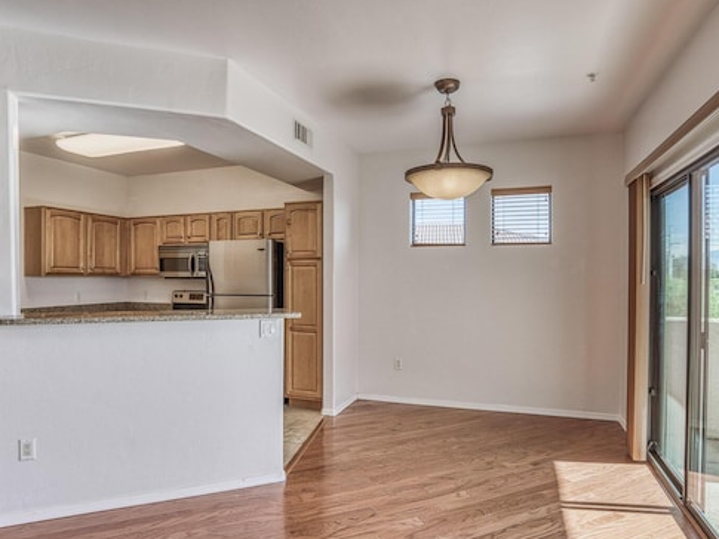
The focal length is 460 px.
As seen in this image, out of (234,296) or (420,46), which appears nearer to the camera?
(420,46)

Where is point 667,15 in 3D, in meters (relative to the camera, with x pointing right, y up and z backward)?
(1.58, 1.30, -2.41)

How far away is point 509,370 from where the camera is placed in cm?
473

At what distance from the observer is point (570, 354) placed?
455 centimetres

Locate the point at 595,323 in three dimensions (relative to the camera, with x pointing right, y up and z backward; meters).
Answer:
(2.29, -0.53, -4.49)

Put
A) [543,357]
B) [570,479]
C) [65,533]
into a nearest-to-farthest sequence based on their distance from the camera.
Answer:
[65,533]
[570,479]
[543,357]

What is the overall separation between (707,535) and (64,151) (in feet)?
20.0

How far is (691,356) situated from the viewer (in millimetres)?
2743

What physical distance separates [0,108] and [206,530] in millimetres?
2543

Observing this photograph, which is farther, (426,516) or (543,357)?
(543,357)

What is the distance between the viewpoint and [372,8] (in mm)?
2369

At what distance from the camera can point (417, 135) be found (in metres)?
4.51

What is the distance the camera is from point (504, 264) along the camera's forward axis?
476cm

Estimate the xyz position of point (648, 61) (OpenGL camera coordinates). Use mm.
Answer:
(1802, 1296, -2924)

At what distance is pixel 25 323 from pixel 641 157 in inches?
167

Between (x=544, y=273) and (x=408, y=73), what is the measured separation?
255 cm

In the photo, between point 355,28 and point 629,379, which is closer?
point 355,28

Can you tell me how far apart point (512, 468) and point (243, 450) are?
1897 millimetres

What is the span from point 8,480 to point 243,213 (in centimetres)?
344

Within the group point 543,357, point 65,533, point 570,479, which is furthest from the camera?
point 543,357

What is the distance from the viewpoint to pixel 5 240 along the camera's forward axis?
2.49 m

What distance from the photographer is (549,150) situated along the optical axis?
4.64m

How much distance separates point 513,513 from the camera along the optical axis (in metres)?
2.65
